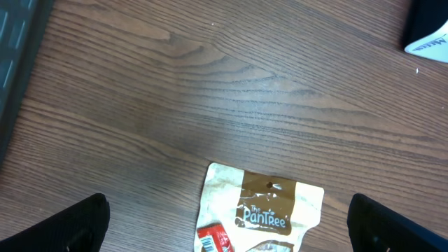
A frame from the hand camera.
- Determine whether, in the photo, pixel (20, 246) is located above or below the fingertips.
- Pixel (20, 246) appears below the fingertips in the photo.
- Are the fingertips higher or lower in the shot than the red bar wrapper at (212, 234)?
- The fingertips are higher in the shot.
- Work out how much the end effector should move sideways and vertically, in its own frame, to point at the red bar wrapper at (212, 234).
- Shift 0.015 meters to the left and 0.174 meters down.
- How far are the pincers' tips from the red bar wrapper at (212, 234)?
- Estimated at 0.215 meters.
